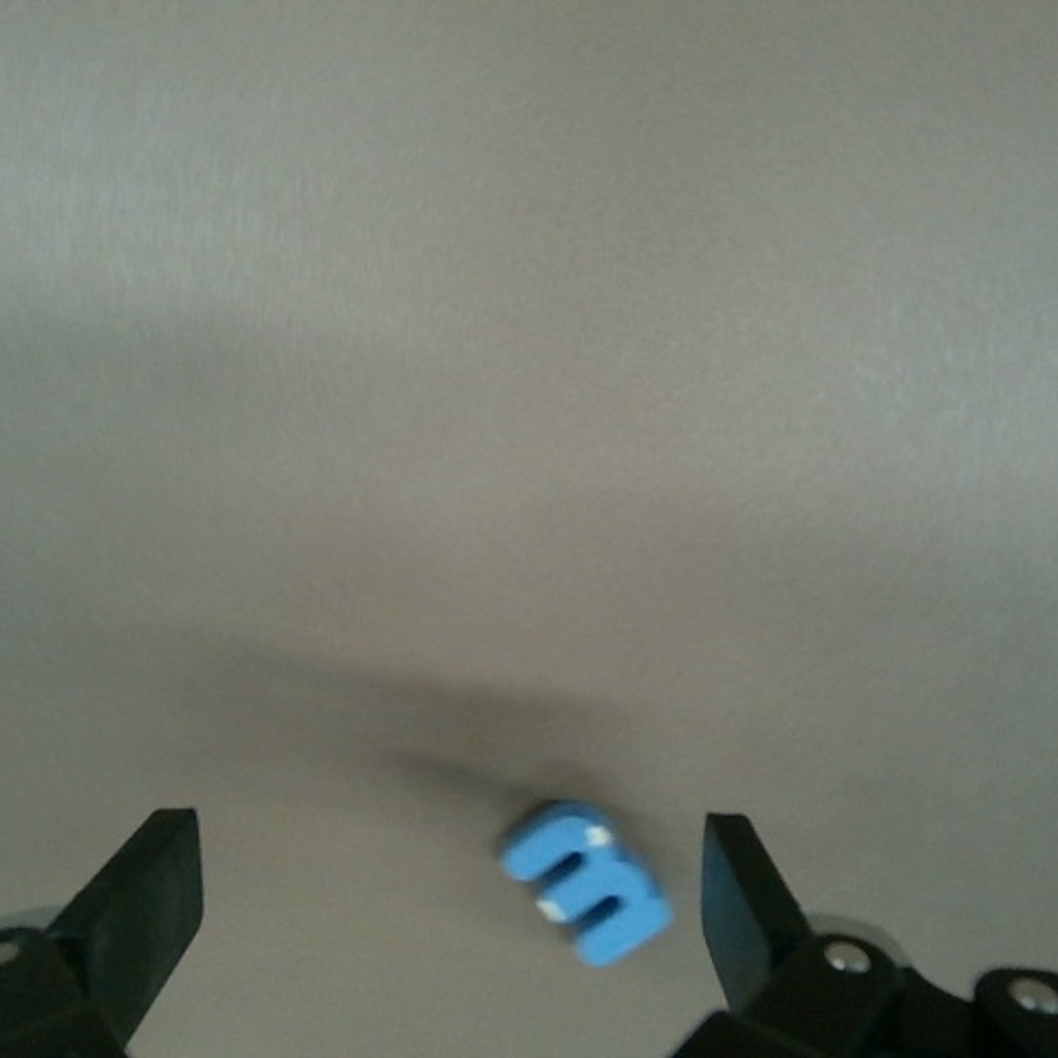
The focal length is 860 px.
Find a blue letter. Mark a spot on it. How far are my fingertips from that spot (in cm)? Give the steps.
Where the fingertips would meet: pixel (451, 861), depth: about 16.4 cm
Blue letter: pixel (585, 884), depth: about 19.5 cm
Forward = object depth - fingertip depth = 19.5 - 16.4 = 3.1 cm
Right of the fingertips: about 2.9 cm
Down from the fingertips: about 1.7 cm
Straight-line distance = sqrt(forward^2 + right^2 + down^2) = sqrt(3.1^2 + 2.9^2 + 1.7^2) = 4.6 cm
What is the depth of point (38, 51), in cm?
18.2
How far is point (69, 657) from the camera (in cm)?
20.4
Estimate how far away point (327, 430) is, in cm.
19.1
